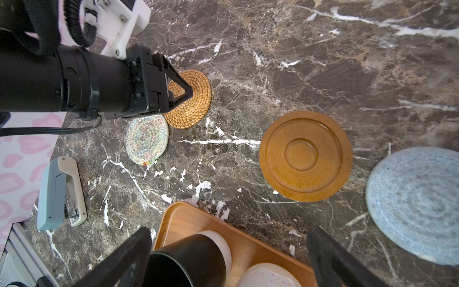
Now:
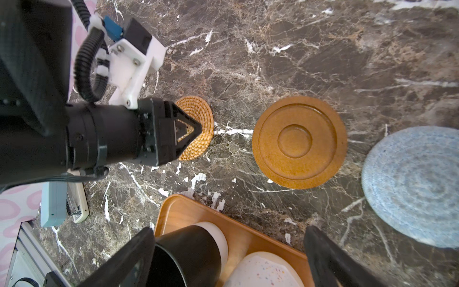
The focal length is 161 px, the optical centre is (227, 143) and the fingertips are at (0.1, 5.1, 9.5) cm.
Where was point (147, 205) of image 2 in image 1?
[149, 211]
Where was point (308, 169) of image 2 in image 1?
[313, 183]
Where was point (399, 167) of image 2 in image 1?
[401, 185]
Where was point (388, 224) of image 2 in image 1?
[391, 240]
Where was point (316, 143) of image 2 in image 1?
[322, 157]
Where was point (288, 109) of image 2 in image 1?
[296, 123]
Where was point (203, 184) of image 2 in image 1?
[207, 192]
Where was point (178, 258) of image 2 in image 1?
[185, 266]
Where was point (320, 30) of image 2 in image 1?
[328, 49]
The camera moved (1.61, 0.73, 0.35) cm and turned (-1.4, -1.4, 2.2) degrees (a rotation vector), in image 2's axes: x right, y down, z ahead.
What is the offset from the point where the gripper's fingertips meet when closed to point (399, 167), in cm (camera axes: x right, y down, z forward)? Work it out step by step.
In image 1: (401, 185)
Lens distortion: small, but non-square pixels can throw off triangulation
Depth by eye: about 16.3 cm
Right of the camera: about 17.4 cm
Down from the camera: about 2.2 cm
From the fingertips = (right, down, depth) - fingertips = (17.4, 2.2, 16.3) - (0.1, 5.1, 9.5) = (17.3, -2.9, 6.8) cm
If I closed now, would that point be between the fingertips? no
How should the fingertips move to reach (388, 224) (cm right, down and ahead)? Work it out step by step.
In image 1: (391, 240)
Lens distortion: small
Corrected for the turn = (391, 240) rotated by (1.4, 1.4, -2.2) degrees = (400, 231)
Parallax in x = 400 - 388 = 12 px
Pixels from centre = 400 - 227 = 173 px
Depth = (focal length * move right - pixels from centre * move ahead) / parallax = (161 * 1.61 - 173 * 0.35) / 12 = (259.21 - 60.55) / 12 = 198.66 / 12 = 16.6 cm
Right of the camera: about 16.7 cm
Down from the camera: about 7.7 cm
From the fingertips = (right, down, depth) - fingertips = (16.7, 7.7, 16.6) - (0.1, 5.1, 9.5) = (16.6, 2.6, 7.1) cm
If I closed now, would that point be between the fingertips? no
